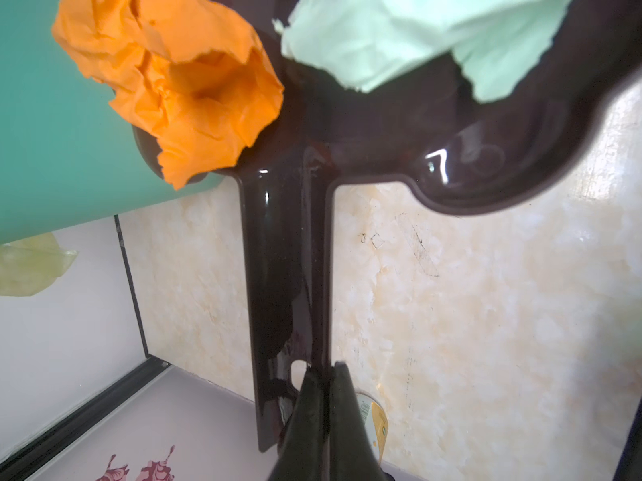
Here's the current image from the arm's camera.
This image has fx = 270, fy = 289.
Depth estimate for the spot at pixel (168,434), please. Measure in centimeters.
49.0
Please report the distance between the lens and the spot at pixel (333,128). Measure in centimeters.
7.5
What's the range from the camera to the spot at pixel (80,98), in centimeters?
18.3
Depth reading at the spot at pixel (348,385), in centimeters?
8.3
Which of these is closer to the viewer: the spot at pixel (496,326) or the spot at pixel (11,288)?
spot at pixel (11,288)
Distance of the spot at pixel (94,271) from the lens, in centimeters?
50.6
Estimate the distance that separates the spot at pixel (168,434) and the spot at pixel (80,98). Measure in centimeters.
52.3
